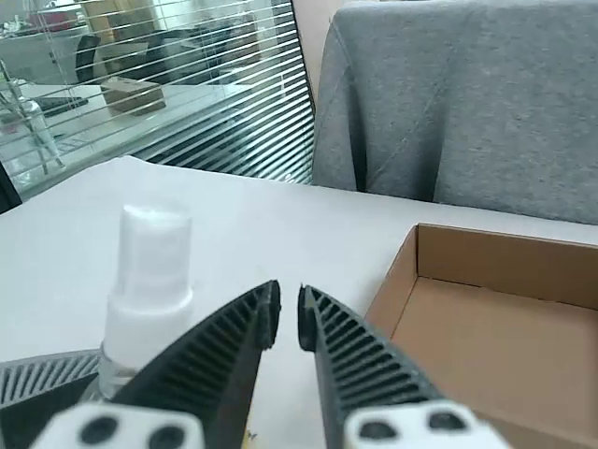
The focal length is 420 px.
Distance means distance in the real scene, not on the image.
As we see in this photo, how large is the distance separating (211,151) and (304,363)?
74.6 centimetres

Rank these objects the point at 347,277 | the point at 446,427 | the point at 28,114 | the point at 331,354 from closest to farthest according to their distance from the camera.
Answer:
1. the point at 446,427
2. the point at 331,354
3. the point at 347,277
4. the point at 28,114

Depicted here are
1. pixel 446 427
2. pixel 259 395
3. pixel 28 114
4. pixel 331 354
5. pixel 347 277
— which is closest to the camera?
pixel 446 427

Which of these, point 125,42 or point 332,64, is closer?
point 332,64

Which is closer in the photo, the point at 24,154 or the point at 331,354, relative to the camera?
the point at 331,354

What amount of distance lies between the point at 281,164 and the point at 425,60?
75.6 centimetres

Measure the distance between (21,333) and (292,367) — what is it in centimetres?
25.0

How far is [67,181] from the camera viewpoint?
666mm

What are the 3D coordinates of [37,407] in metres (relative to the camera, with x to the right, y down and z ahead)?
(-0.085, 0.057, 0.132)

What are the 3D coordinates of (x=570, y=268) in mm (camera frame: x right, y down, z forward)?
(181, 30, 291)

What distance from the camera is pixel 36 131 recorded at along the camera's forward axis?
0.661 meters

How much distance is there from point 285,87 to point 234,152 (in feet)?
0.786

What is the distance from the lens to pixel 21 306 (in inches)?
15.82

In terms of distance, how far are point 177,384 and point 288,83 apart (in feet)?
3.638

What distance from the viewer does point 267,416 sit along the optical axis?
26.4 centimetres

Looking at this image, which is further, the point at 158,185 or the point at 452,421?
the point at 158,185

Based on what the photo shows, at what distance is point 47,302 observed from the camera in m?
0.400

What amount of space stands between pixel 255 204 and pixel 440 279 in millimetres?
247

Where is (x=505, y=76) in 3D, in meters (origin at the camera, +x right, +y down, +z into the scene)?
(0.175, -0.131, 0.374)

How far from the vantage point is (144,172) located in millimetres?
654

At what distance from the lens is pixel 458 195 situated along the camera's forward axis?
1.452ft

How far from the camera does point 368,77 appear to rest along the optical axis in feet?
1.576

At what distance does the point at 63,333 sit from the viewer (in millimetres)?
359
